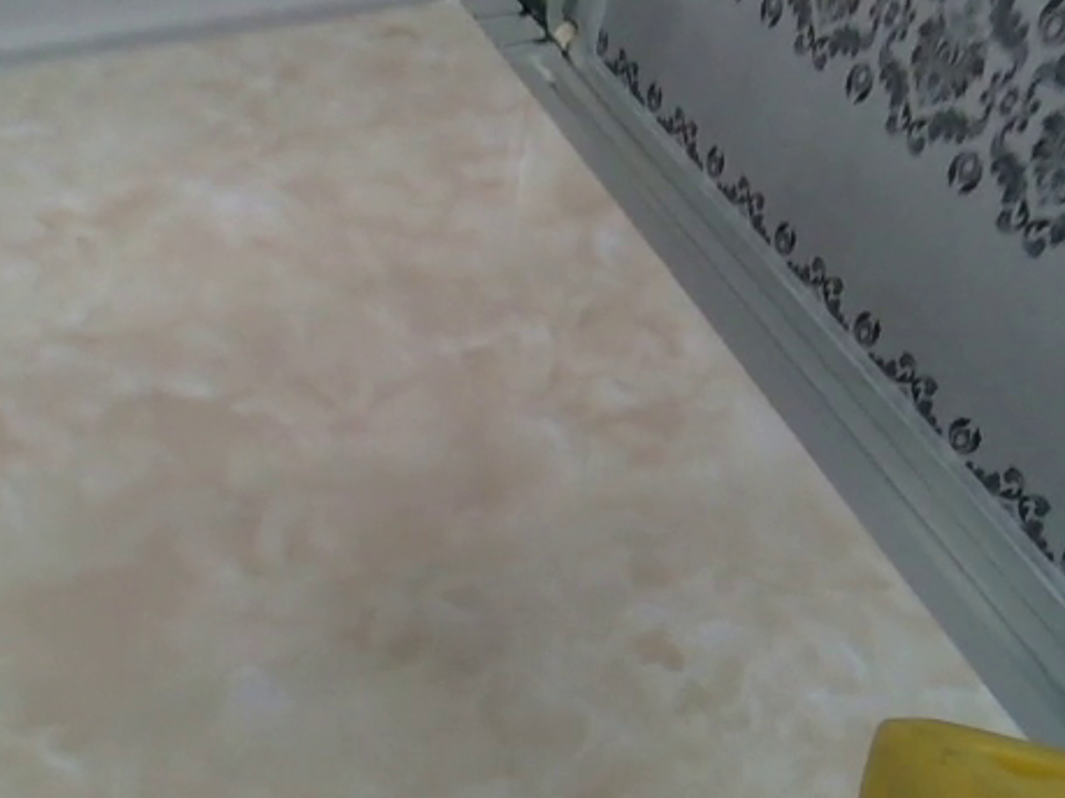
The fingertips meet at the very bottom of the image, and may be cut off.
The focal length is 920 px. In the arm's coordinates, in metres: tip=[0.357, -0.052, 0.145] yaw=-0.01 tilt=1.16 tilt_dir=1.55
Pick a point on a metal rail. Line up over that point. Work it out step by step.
Metal rail: at (829, 390)
Where the gripper would land: below the picture
Gap right in the picture ≈ 0.156 m
Gap up in the picture ≈ 0.191 m
Picture right, in the arm's axes = (cos(yaw), sin(yaw)) = (cos(-0.01), sin(-0.01)) = (1.000, -0.010)
Picture up, in the arm's axes = (-sin(yaw), cos(yaw)) = (0.010, 1.000)
Move = gap right · picture right + gap up · picture up = 0.156 · (1.000, -0.010) + 0.191 · (0.010, 1.000) = (0.158, 0.189) m
Target = tip + move = (0.357, -0.052) + (0.158, 0.189) = (0.515, 0.137) m
Distance to move = √(0.158² + 0.189²) = 0.246 m
Lined up before moving (within 0.02 m)? 0.246 ≥ 0.02, so no
